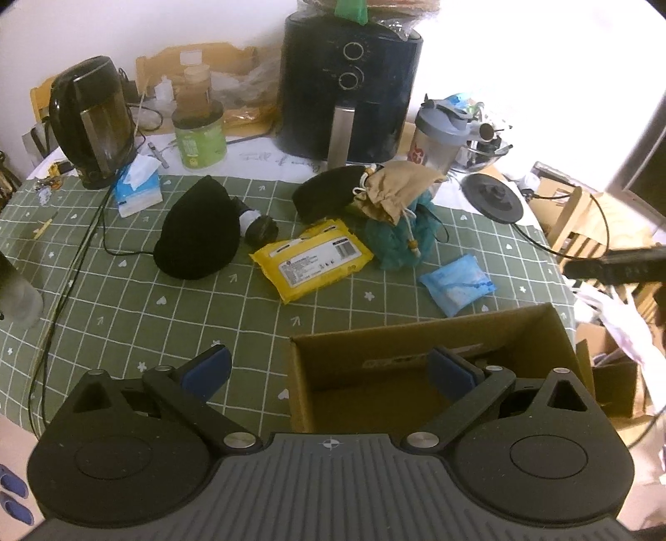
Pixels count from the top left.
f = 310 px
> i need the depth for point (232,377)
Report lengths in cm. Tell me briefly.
That's 33.4cm.
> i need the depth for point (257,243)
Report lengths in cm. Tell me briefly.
Roughly 41.9cm.
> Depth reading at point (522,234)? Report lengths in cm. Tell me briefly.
Roughly 53.2cm.
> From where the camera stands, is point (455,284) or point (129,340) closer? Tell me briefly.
Point (129,340) is closest.
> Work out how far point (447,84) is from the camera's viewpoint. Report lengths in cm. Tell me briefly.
About 68.8cm from the camera.
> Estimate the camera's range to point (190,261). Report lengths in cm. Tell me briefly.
Depth: 36.1cm.
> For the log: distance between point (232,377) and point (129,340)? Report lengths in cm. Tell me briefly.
That's roughly 15.2cm.
